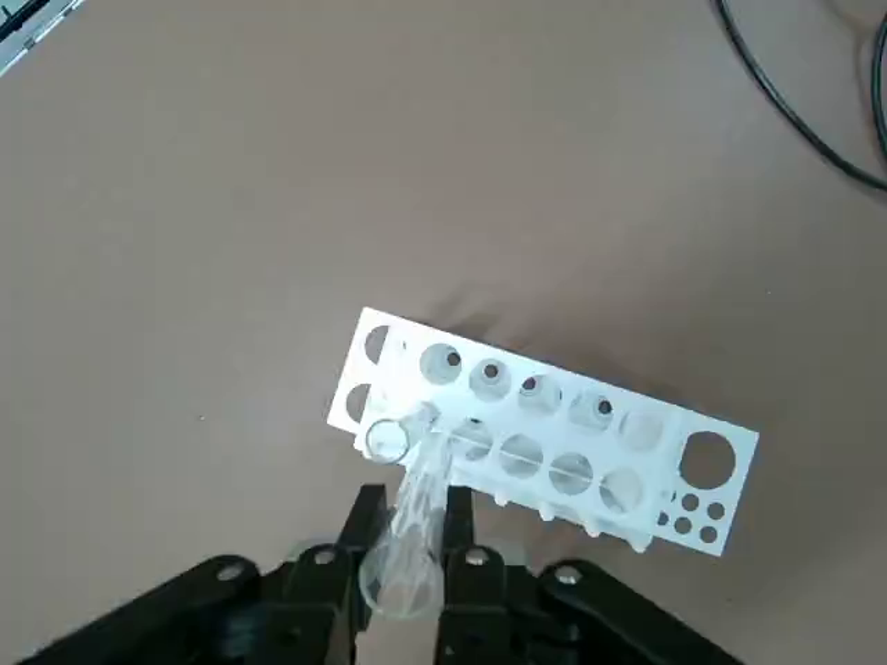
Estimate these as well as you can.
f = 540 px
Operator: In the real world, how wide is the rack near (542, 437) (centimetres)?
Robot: 7.8 cm
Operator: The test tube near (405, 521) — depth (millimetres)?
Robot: Depth: 133 mm.
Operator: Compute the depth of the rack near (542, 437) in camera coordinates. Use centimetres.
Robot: About 28.8 cm.
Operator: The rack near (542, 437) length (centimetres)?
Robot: It's about 22.3 cm long.
